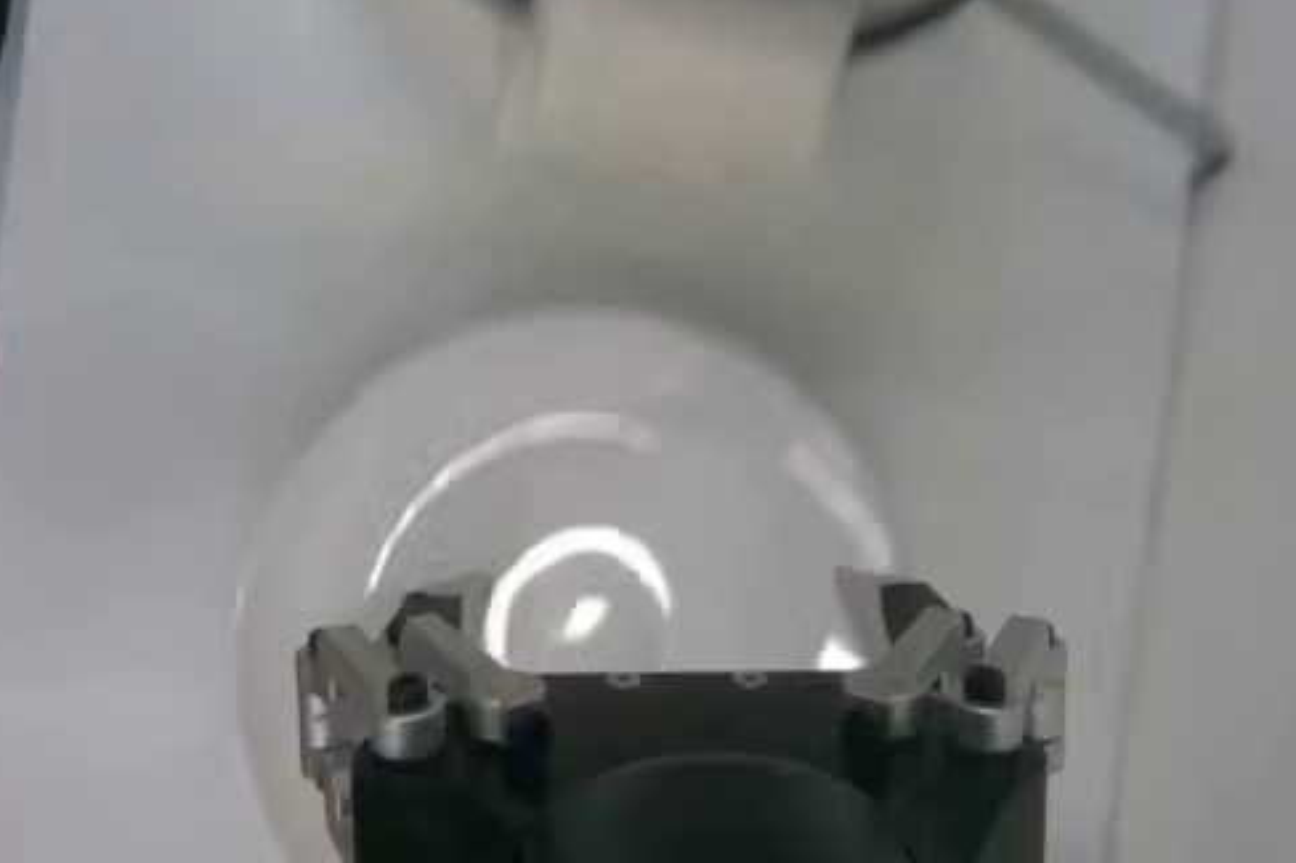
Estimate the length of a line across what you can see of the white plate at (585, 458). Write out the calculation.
True size ≈ 28.7 cm
Edge pixels: (239, 655), (836, 432)
Size in the image = √((836 − 239)² + (655 − 432)²) = 637 px
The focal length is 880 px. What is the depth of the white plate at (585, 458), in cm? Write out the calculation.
Depth = focal length × true size / size in the image = 880 × 28.7 / 637 = 39.6 cm
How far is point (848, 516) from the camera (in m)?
0.430
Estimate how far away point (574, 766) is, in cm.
14.2
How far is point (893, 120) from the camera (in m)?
0.436
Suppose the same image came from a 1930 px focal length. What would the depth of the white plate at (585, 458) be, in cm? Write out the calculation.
Depth = focal length × true size / size in the image = 1930 × 28.7 / 637 = 87.0 cm
